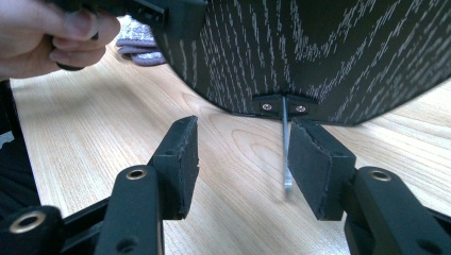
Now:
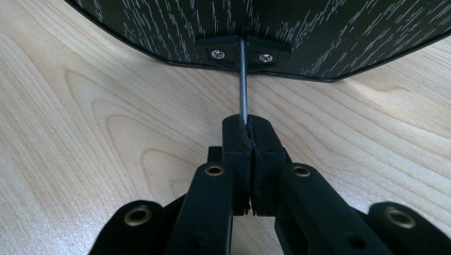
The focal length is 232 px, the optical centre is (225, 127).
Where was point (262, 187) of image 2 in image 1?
moved
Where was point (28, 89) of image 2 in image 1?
[163, 103]
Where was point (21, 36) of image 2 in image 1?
[155, 79]
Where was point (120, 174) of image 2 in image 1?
[220, 141]
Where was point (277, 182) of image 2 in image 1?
on the gripper
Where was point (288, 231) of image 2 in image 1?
on the gripper
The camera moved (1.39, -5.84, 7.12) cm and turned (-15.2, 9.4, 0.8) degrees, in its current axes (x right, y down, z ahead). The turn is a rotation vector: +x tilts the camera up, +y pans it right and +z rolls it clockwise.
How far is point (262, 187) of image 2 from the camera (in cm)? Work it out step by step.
Match in image 1: it moved, so can't triangulate
Depth: about 7.6 cm
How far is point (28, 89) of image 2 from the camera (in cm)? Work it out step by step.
Match in image 1: (163, 103)
Lens distortion: small
Corrected for the turn = (163, 103) rotated by (15.2, -9.4, -0.8) degrees = (113, 35)
Disparity in x = 113 - 28 = 85 px
Pixels from centre = 113 - 225 = -112 px
Depth = (focal length * move right - pixels from centre * move ahead) / disparity = (232 * 1.39 - (-112) * 7.12) / 85 = (322.48 - (-797.44)) / 85 = 1119.92 / 85 = 13.2 cm
